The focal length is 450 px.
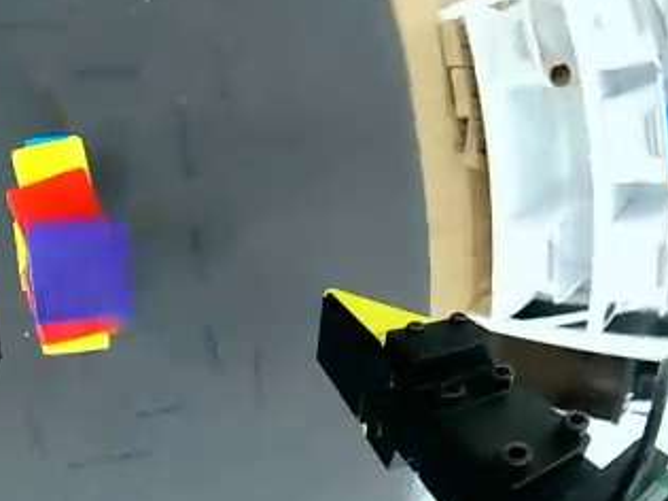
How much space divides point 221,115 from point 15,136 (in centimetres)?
13.4

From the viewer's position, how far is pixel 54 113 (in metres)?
0.217

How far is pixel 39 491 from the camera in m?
0.237

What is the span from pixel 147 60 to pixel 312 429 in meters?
0.312

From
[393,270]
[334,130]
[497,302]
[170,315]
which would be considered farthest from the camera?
[497,302]

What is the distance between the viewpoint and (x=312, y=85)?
0.319 meters

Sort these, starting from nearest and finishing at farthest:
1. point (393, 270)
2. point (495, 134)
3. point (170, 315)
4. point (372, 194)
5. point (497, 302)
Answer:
point (170, 315) → point (372, 194) → point (393, 270) → point (495, 134) → point (497, 302)

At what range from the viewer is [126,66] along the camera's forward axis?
9.37 inches

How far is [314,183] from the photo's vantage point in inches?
12.93

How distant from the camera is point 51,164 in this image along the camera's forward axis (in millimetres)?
154

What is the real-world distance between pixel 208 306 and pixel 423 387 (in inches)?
9.17

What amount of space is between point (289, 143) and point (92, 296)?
202mm

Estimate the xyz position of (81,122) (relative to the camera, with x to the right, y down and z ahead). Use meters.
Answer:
(-0.148, -0.074, 0.227)

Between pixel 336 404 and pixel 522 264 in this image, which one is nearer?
pixel 336 404

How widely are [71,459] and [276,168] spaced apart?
0.251m

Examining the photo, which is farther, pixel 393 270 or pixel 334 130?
pixel 393 270

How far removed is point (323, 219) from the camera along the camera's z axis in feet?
1.102

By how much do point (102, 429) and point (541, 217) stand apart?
1.431 meters

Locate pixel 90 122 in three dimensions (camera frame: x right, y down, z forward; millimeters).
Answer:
(-144, -74, 230)

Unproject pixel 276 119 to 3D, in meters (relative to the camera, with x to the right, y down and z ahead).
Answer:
(-0.039, -0.091, 0.304)

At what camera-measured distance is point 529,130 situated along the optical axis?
4.795 feet

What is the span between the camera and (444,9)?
1408 mm
